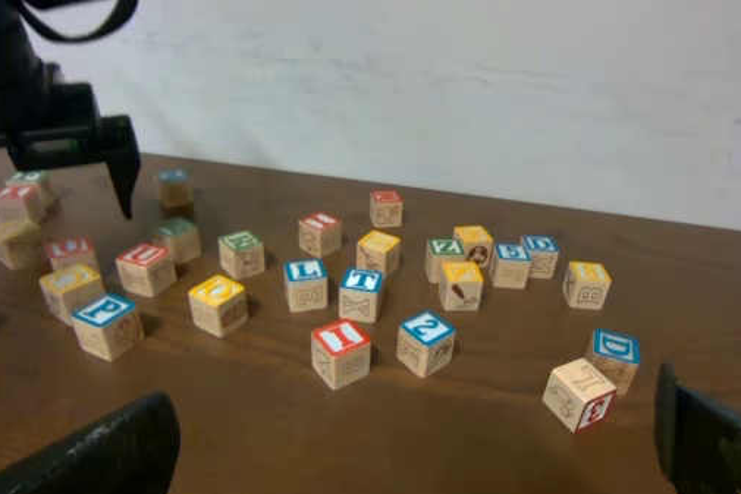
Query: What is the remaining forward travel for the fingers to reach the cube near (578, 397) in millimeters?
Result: 160
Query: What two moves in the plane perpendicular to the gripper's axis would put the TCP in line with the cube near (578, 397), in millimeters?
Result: 102 to the right; 127 down
